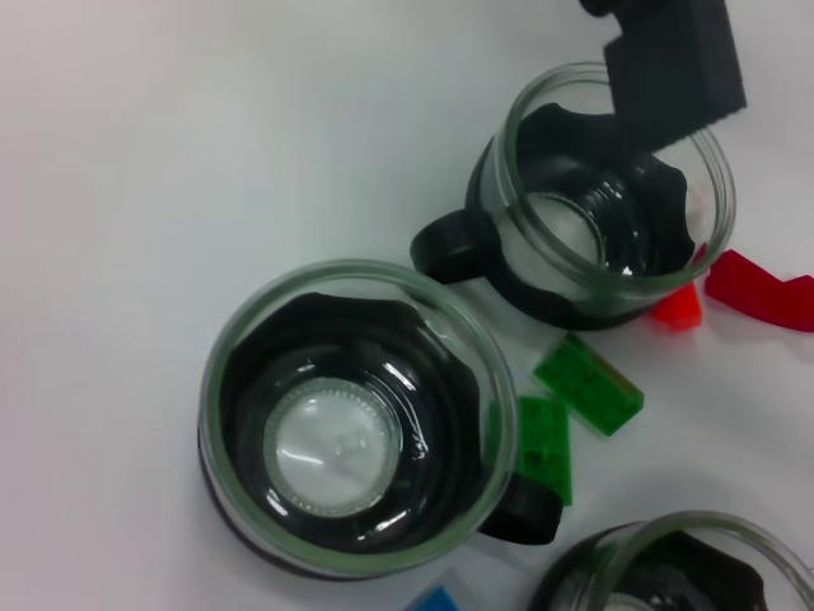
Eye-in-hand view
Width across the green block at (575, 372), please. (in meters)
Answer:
roughly 0.018 meters
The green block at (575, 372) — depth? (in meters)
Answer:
roughly 0.246 meters
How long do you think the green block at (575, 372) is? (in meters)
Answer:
roughly 0.032 meters
